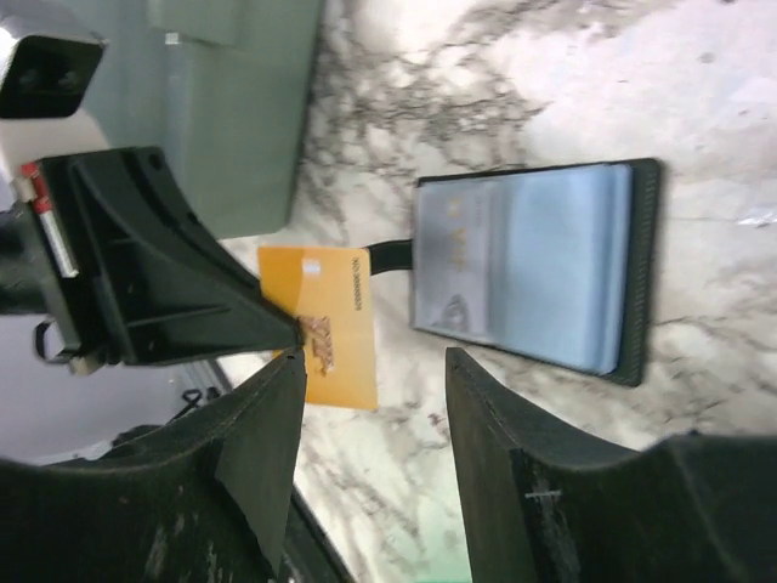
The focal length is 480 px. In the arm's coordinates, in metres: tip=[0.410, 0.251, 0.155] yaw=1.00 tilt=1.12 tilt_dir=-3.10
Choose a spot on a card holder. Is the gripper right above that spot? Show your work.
Card holder: at (534, 269)
Going straight down, the gripper lands at: (579, 325)
Error right in the picture ≈ -0.025 m
Error up in the picture ≈ 0.028 m
Picture right, in the arm's axes = (cos(yaw), sin(yaw)) = (cos(1.00), sin(1.00)) = (0.540, 0.841)
Picture up, in the arm's axes = (-sin(yaw), cos(yaw)) = (-0.841, 0.540)
Move = error right × picture right + error up × picture up = -0.025 × (0.540, 0.841) + 0.028 × (-0.841, 0.540) = (-0.037, -0.006) m
Target = tip + move = (0.410, 0.251) + (-0.037, -0.006) = (0.373, 0.245) m
Length of the move = √((-0.037)² + (-0.006)²) = 0.037 m
Lined up (within 0.02 m)? 0.037 ≥ 0.02, so no
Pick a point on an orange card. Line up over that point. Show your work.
Orange card: at (323, 322)
Going straight down, the gripper lands at: (579, 325)
Error right in the picture ≈ -0.076 m
Error up in the picture ≈ 0.004 m
Picture right, in the arm's axes = (cos(yaw), sin(yaw)) = (cos(1.00), sin(1.00)) = (0.540, 0.841)
Picture up, in the arm's axes = (-sin(yaw), cos(yaw)) = (-0.841, 0.540)
Move = error right × picture right + error up × picture up = -0.076 × (0.540, 0.841) + 0.004 × (-0.841, 0.540) = (-0.044, -0.062) m
Target = tip + move = (0.410, 0.251) + (-0.044, -0.062) = (0.366, 0.189) m
Length of the move = √((-0.044)² + (-0.062)²) = 0.076 m
Lined up before moving (within 0.02 m)? 0.076 ≥ 0.02, so no
